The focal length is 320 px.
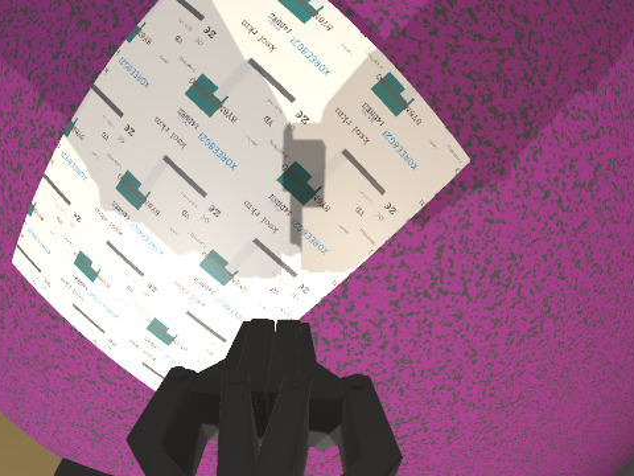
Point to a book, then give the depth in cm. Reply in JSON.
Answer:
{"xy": [226, 179], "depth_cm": 12.5}

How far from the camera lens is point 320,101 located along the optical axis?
116mm

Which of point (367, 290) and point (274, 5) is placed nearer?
point (274, 5)

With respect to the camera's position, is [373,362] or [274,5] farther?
[373,362]

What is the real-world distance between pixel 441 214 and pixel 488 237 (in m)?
0.032

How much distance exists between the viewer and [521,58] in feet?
0.394

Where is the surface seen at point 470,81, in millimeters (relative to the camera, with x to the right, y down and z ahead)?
(71, -72, 125)

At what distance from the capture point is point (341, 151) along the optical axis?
0.124m

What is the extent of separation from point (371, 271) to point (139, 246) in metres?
0.111

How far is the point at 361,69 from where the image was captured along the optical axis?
11.3 cm

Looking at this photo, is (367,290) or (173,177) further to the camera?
(367,290)

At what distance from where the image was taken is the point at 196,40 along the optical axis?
0.344 feet

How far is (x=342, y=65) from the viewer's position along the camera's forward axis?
0.112 metres

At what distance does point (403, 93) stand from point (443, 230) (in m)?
0.069

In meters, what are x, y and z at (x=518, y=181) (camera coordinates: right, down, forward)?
(0.104, -0.029, 0.142)

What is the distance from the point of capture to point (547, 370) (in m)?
0.196

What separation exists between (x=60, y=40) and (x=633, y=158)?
1.150 ft

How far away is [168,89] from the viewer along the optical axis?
11.1 cm
